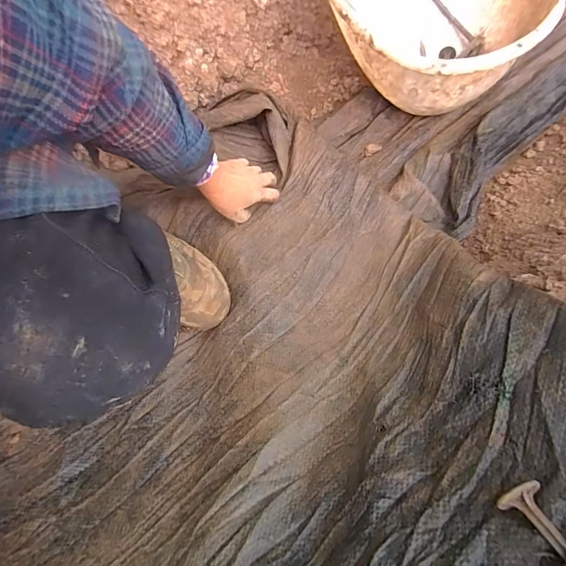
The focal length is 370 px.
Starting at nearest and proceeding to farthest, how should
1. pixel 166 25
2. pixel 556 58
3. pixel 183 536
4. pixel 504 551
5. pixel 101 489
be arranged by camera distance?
1. pixel 504 551
2. pixel 183 536
3. pixel 101 489
4. pixel 166 25
5. pixel 556 58

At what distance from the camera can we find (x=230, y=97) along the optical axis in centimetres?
64.5

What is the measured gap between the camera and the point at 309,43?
0.749m

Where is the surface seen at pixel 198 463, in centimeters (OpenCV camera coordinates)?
(-10.3, 22.1, 45.4)

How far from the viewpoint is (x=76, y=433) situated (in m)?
0.508

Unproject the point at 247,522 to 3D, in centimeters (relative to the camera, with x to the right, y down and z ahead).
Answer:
(-3.6, 24.4, 37.7)

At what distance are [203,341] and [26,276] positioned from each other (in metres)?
0.367

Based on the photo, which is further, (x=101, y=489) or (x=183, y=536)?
(x=101, y=489)

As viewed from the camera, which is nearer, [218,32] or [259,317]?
[259,317]

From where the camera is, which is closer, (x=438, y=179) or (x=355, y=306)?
(x=355, y=306)

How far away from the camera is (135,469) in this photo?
18.53 inches

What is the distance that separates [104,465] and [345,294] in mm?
397

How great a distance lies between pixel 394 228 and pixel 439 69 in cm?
23.6

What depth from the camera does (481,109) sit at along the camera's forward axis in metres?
0.709

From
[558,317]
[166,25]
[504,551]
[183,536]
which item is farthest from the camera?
[166,25]

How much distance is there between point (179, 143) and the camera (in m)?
0.402

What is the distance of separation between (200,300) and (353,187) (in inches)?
12.20

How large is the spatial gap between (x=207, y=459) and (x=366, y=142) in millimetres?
583

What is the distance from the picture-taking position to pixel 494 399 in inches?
13.10

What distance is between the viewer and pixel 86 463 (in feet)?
1.608

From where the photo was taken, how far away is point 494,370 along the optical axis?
13.60 inches

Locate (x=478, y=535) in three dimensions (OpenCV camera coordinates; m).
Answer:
(0.144, 0.186, 0.268)
